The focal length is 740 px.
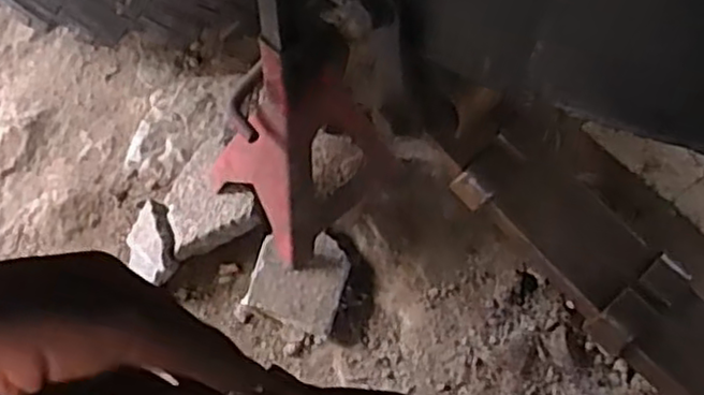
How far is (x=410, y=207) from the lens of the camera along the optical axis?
0.82 metres

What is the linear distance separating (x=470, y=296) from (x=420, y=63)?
366 millimetres

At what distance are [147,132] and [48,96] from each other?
6.87 inches

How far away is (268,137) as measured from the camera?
0.74 meters

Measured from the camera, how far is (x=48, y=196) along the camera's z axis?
92.1cm

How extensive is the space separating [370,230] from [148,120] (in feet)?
1.14

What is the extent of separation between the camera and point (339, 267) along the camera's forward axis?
2.632ft

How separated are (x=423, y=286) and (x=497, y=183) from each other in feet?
0.96

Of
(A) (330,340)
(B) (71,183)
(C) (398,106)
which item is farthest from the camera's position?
(B) (71,183)

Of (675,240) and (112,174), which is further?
(112,174)

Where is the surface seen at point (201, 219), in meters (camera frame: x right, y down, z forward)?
(-0.169, 0.025, 0.828)

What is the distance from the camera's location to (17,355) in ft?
0.56

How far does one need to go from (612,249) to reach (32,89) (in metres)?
0.82

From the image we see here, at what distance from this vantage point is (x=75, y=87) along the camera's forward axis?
1.02 m

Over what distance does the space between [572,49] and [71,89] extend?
0.82 m

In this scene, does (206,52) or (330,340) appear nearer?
(330,340)

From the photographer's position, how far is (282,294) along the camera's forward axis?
30.96 inches

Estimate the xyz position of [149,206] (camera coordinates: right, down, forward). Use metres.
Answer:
(-0.240, 0.011, 0.875)

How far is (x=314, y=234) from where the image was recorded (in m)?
0.80

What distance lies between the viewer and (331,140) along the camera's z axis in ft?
2.96

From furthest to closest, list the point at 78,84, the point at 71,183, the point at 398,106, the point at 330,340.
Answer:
the point at 78,84
the point at 71,183
the point at 330,340
the point at 398,106

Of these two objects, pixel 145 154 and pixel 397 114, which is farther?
pixel 145 154

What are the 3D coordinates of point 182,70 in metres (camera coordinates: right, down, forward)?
(-0.229, -0.173, 1.002)
